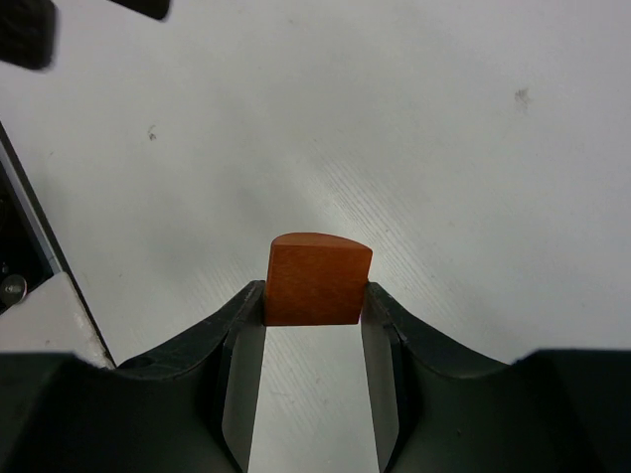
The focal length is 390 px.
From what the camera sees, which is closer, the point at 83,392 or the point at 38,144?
the point at 83,392

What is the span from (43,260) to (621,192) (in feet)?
1.728

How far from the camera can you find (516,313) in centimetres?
30.8

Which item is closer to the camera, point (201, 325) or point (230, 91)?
point (201, 325)

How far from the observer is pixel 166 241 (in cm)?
36.8

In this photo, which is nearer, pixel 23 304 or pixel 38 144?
pixel 23 304

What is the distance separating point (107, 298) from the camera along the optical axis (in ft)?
1.198

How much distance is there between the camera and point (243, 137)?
379mm

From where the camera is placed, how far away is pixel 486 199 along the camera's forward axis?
331mm

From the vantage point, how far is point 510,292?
31.2 centimetres

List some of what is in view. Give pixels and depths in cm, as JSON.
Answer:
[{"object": "reddish round-topped block", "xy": [318, 276], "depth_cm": 13.3}]

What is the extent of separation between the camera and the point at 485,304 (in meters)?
0.313

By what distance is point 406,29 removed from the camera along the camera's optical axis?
1.242ft

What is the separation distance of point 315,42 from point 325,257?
0.329 metres

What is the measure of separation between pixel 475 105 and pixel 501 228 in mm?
114

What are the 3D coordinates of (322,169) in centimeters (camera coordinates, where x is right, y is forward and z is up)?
(0.6, 36.0, 6.1)

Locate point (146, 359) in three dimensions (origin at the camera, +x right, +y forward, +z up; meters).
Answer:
(-0.033, 0.075, -0.024)

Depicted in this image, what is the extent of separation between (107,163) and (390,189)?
285 mm
